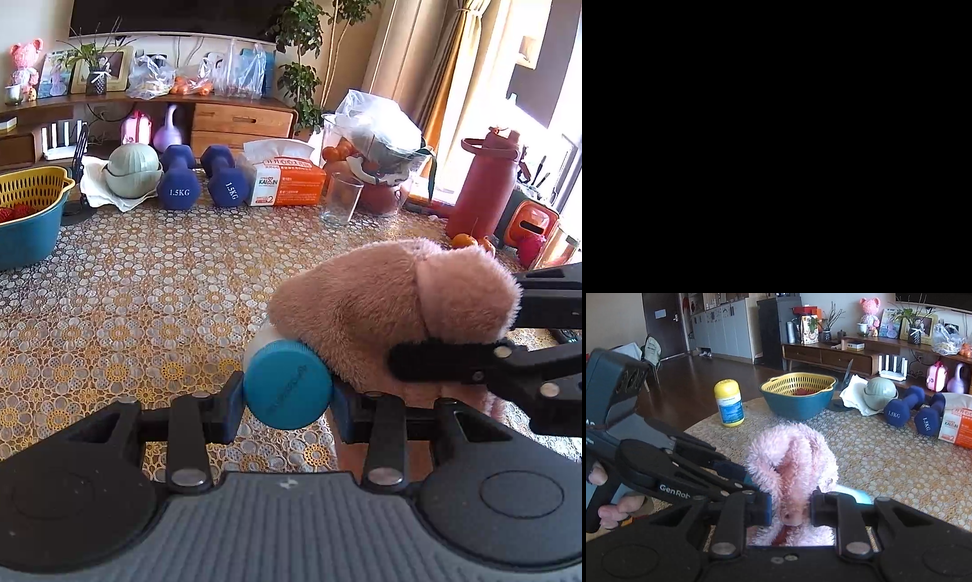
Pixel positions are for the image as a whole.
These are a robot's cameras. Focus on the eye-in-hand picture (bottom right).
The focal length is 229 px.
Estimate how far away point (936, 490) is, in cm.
32.3
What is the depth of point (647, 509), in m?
0.179
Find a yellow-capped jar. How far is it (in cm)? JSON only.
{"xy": [729, 403], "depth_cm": 53.8}
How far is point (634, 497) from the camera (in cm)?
16.5
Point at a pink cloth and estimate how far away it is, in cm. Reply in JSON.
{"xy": [793, 462], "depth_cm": 11.3}
